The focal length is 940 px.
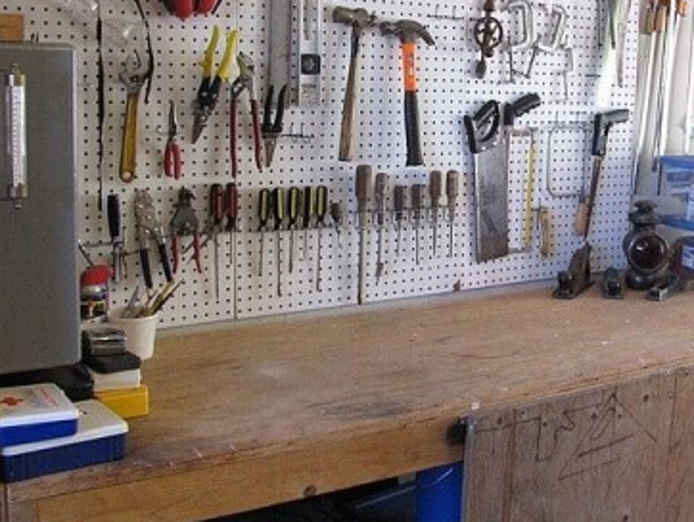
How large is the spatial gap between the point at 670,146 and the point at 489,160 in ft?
2.17

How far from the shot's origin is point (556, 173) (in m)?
2.27

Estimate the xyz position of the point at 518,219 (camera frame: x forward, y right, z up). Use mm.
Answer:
(2222, 407, 98)

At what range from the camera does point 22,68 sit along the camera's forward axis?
122 centimetres

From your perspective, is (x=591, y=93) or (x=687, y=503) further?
(x=591, y=93)

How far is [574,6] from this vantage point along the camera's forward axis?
222cm

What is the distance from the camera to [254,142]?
1.82m

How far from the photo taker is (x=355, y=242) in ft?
6.52

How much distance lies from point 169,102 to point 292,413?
649 mm

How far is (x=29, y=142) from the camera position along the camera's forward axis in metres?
1.25

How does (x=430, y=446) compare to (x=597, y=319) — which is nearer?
(x=430, y=446)

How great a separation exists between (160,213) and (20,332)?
1.63 ft

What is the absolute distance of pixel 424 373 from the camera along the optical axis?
163 centimetres

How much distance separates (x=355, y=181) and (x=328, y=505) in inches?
26.5

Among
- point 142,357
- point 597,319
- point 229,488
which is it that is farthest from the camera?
point 597,319

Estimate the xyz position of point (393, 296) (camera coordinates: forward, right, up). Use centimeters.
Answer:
(206, 10, -8)

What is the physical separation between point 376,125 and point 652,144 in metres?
0.87

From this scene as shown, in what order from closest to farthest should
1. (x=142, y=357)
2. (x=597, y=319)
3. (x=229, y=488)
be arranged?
(x=229, y=488)
(x=142, y=357)
(x=597, y=319)

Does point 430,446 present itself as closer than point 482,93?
Yes

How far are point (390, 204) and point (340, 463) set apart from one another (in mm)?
767

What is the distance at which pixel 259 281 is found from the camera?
74.0 inches

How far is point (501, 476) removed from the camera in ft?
4.85

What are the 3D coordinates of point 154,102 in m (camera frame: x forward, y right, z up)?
(1.71, -0.35, 0.29)
